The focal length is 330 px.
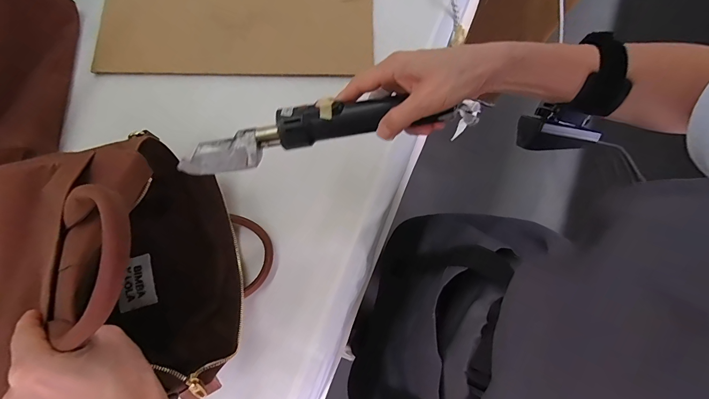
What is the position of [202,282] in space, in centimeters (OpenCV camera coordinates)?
(-17.8, 9.7, 39.2)

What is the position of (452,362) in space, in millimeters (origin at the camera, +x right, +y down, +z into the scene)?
(96, 159, 327)

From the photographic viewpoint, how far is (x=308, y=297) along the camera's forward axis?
1.349ft

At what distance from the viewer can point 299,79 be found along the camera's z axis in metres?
0.465

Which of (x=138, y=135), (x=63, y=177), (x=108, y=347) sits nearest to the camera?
(x=108, y=347)

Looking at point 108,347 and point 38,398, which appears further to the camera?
point 108,347

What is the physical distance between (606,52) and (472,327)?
0.265 m

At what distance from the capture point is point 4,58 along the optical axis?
409mm

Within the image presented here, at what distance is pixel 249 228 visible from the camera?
41.0cm

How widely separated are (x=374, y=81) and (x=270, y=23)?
0.916 feet

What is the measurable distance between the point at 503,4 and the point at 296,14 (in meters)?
0.738

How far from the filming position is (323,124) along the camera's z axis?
0.304m

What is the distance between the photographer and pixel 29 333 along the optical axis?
0.769 feet

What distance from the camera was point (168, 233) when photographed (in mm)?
413

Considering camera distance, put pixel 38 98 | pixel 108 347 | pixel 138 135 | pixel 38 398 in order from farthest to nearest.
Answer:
pixel 38 98, pixel 138 135, pixel 108 347, pixel 38 398

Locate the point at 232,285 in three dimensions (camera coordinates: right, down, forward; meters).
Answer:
(-0.142, 0.100, 0.391)

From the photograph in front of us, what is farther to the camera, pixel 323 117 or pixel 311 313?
pixel 311 313

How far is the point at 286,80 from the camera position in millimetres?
464

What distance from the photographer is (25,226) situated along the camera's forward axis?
315mm

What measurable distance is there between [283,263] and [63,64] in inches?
16.33

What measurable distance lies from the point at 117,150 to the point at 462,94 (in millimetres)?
323

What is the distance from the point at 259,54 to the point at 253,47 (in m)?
0.014

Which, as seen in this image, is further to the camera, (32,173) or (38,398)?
(32,173)
